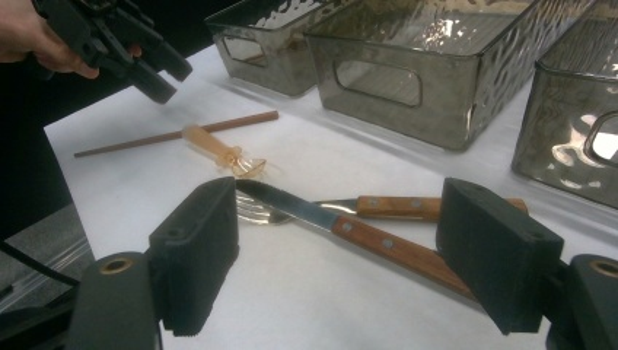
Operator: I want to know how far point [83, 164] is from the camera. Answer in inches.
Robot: Approx. 13.8 inches
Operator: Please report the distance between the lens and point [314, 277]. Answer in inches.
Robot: Approx. 7.5 inches
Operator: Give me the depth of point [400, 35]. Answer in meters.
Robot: Approx. 0.376 meters
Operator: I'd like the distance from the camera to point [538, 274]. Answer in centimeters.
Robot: Approx. 6.7 centimeters
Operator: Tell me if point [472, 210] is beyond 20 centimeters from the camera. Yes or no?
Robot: No
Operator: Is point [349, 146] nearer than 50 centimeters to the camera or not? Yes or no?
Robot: Yes
